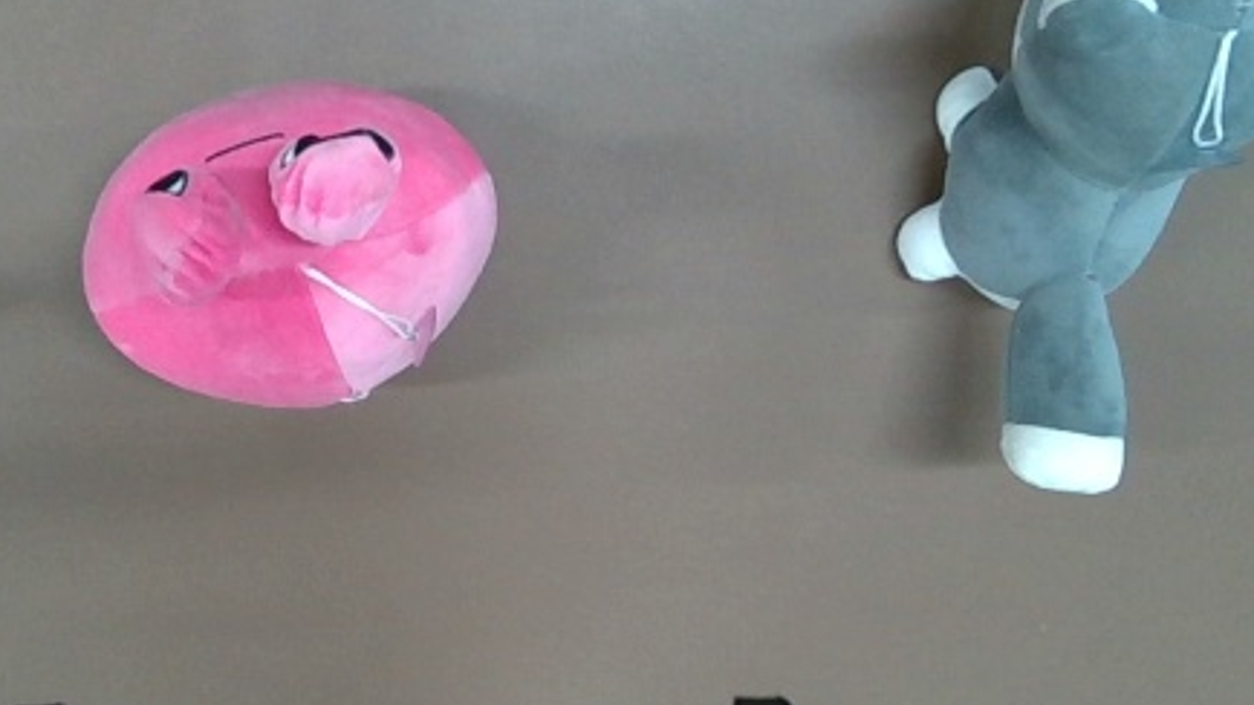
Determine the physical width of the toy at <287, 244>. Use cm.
around 18.0cm
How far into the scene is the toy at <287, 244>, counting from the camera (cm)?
around 44.4cm
